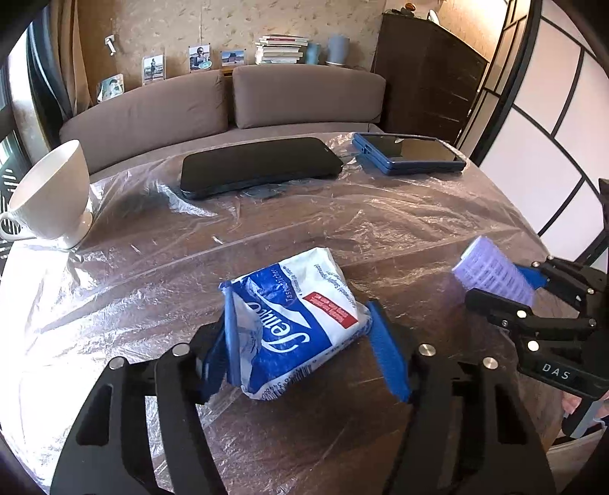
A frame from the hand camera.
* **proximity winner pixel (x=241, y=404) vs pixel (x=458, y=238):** pixel (x=241, y=404)
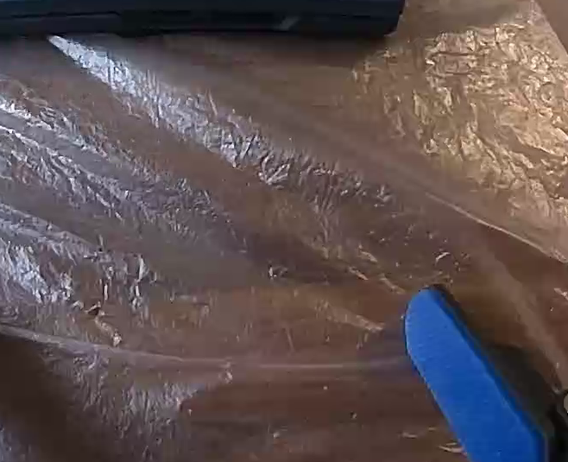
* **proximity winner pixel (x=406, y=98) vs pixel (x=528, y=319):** pixel (x=528, y=319)
